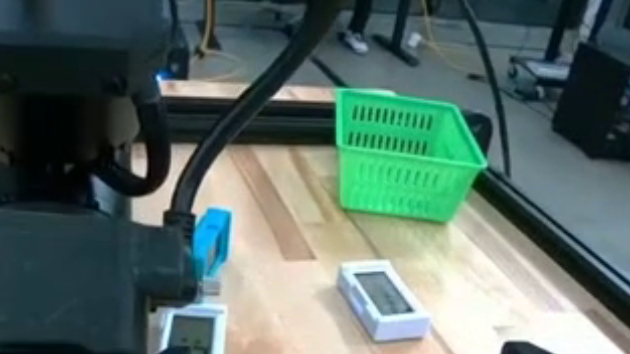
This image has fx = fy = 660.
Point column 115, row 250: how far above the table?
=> Relative to the table, the height of point column 115, row 250 is 14.6 centimetres.
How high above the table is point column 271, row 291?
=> Relative to the table, the height of point column 271, row 291 is 0.0 centimetres.
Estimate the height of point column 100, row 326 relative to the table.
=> Relative to the table, the height of point column 100, row 326 is 13.5 centimetres.
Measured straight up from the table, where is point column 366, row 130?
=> Point column 366, row 130 is 2.4 centimetres above the table.
